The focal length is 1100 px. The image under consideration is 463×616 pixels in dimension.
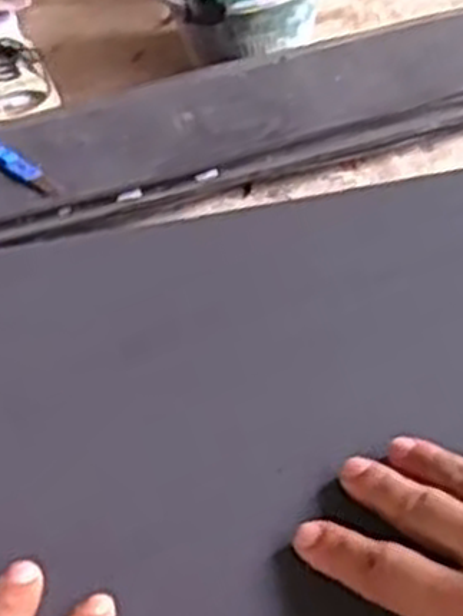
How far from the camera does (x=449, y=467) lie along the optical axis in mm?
467

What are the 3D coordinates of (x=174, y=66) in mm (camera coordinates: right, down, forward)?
(-77, -318, 1438)

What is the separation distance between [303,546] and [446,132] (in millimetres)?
931

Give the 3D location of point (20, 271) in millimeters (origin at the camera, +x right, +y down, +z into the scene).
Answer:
(-109, -20, 585)

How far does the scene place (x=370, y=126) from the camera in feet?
4.294

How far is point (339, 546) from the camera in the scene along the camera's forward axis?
45.6cm

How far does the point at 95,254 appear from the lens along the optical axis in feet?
1.947

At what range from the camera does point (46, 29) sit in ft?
5.256

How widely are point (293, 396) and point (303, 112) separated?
2.535 feet

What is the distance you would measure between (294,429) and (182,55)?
0.955 metres

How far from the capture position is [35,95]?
55.67 inches

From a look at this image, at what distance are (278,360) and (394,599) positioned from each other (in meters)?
0.181

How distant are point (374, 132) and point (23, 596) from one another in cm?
93.6

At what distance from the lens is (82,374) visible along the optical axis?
56.4 cm

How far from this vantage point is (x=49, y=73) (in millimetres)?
1438

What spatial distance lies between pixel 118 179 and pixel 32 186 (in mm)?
95

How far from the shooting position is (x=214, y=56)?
1.353 metres

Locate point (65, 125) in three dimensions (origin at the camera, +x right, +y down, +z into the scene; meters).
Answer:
(-0.195, -0.215, 1.297)
